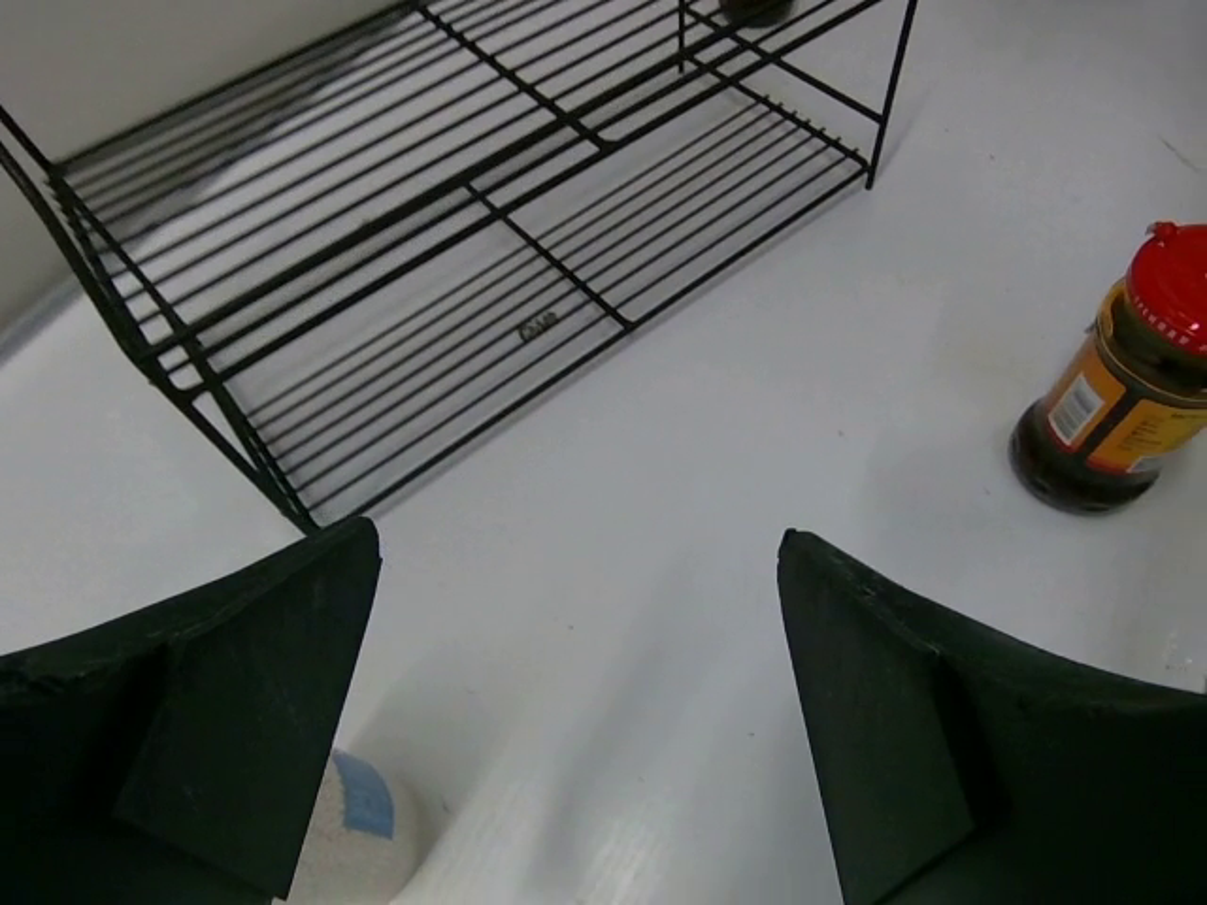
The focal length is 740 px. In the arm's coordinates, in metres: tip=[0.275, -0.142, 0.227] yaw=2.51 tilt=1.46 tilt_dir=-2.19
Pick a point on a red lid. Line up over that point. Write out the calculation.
Red lid: pixel (1166, 278)
Where the gripper would land: (637, 757)
Gap right in the picture ≈ 0.209 m
Gap up in the picture ≈ 0.142 m
Picture right, in the arm's axes = (cos(yaw), sin(yaw)) = (cos(2.51), sin(2.51)) = (-0.807, 0.590)
Picture up, in the arm's axes = (-sin(yaw), cos(yaw)) = (-0.590, -0.807)
Move = gap right × picture right + gap up × picture up = 0.209 × (-0.807, 0.590) + 0.142 × (-0.590, -0.807) = (-0.252, 0.009) m
Goal = tip + move = (0.275, -0.142) + (-0.252, 0.009) = (0.023, -0.133) m
Length of the move = √((-0.252)² + 0.009²) = 0.252 m
Lined up before moving (within 0.02 m)? 0.252 ≥ 0.02, so no
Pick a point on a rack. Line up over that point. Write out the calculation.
Rack: pixel (434, 221)
Where the gripper would land: (637, 757)
Gap right in the picture ≈ -0.106 m
Gap up in the picture ≈ 0.270 m
Picture right, in the arm's axes = (cos(yaw), sin(yaw)) = (cos(2.51), sin(2.51)) = (-0.807, 0.590)
Picture up, in the arm's axes = (-sin(yaw), cos(yaw)) = (-0.590, -0.807)
Move = gap right × picture right + gap up × picture up = -0.106 × (-0.807, 0.590) + 0.270 × (-0.590, -0.807) = (-0.074, -0.280) m
Goal = tip + move = (0.275, -0.142) + (-0.074, -0.280) = (0.201, -0.422) m
Length of the move = √((-0.074)² + (-0.280)²) = 0.290 m
Lined up before moving (within 0.02 m)? 0.290 ≥ 0.02, so no
